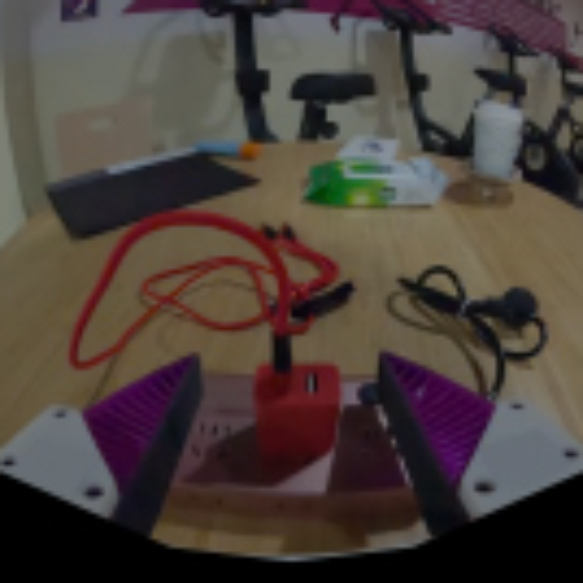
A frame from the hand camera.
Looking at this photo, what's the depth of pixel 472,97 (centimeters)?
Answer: Maybe 262.6 cm.
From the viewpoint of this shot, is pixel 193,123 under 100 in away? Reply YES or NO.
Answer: YES
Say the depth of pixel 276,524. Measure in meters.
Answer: Depth: 0.175 m.
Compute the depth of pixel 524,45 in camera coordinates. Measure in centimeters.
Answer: Somewhere near 232.2 cm.
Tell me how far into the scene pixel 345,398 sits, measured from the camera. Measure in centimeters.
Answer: Roughly 21.6 cm.
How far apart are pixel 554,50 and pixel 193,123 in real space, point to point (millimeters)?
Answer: I get 4114 mm.
